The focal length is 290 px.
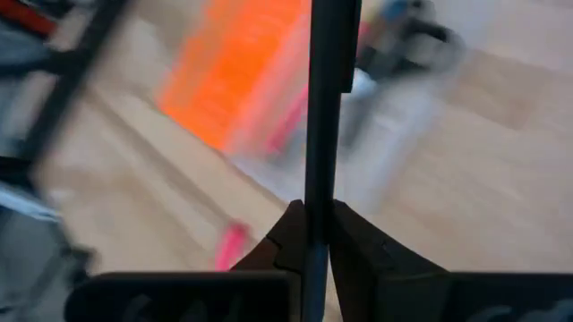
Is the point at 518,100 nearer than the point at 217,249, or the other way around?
the point at 518,100

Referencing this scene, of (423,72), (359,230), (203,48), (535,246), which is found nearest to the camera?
(359,230)

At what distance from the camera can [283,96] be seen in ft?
0.96

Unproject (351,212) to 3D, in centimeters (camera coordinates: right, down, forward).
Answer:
(2.1, 1.6, 9.5)

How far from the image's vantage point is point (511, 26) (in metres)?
0.21

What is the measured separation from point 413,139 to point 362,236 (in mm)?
178

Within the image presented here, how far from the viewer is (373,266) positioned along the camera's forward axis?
60mm

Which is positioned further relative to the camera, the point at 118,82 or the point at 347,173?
the point at 118,82

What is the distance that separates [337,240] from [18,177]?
23.19 inches

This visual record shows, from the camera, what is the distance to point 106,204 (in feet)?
1.28

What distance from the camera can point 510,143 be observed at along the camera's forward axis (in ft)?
0.66

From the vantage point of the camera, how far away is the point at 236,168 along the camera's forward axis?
30.4cm

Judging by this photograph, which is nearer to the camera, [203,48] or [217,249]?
[217,249]

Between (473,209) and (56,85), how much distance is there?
0.61 metres

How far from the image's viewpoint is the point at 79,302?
3.6 cm

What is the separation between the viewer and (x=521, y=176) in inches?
7.65

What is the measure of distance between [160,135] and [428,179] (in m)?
0.31

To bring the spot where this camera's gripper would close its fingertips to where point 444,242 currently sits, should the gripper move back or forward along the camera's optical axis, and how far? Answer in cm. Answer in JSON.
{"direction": "forward", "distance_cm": 9.7}

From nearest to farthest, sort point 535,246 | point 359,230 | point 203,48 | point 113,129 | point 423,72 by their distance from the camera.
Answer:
point 359,230, point 535,246, point 423,72, point 203,48, point 113,129

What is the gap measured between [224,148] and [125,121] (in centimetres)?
19.2

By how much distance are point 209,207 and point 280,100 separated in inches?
5.32

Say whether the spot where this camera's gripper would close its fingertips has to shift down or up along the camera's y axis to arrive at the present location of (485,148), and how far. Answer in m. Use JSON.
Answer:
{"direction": "up", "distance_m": 0.028}

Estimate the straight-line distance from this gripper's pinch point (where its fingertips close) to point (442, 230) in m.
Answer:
0.14

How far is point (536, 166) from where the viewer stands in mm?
192

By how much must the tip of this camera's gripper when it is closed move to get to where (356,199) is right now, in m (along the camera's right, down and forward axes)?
(0.047, 0.013, 0.131)

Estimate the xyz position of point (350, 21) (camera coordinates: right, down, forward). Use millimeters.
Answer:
(17, -39, 80)

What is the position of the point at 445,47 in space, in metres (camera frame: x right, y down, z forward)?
(0.127, -0.093, 0.233)
